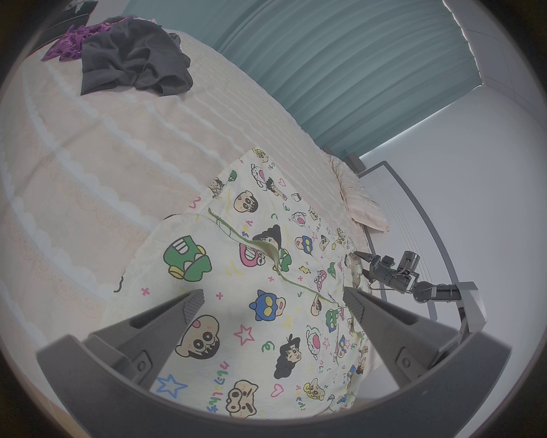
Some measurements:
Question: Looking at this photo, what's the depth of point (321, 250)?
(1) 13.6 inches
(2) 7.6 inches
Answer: (1)

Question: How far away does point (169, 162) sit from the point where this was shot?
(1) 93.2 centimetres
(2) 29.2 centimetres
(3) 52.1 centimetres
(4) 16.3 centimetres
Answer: (4)

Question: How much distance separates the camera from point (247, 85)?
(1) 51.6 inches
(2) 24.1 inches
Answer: (2)

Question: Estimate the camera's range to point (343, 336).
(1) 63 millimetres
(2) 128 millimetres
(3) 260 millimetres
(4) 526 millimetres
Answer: (3)

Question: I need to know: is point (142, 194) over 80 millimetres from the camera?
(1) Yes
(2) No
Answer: (1)

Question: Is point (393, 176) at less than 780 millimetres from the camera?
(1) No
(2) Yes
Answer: (1)

